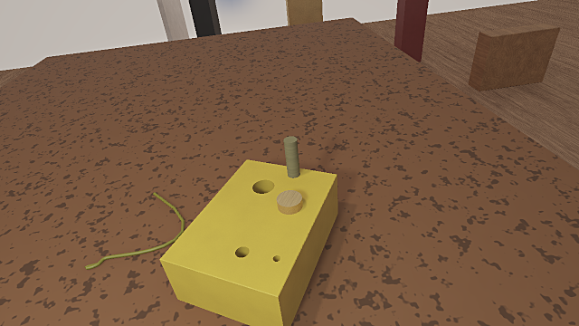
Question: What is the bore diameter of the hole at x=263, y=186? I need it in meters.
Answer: Approx. 0.021 metres.

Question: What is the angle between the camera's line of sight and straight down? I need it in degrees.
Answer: Approx. 56°.

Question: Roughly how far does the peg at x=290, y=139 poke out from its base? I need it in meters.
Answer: Approx. 0.040 metres.

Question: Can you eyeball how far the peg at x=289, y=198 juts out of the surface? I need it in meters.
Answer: Approx. 0.009 metres.

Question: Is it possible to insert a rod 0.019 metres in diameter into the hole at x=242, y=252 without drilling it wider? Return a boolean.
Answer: False

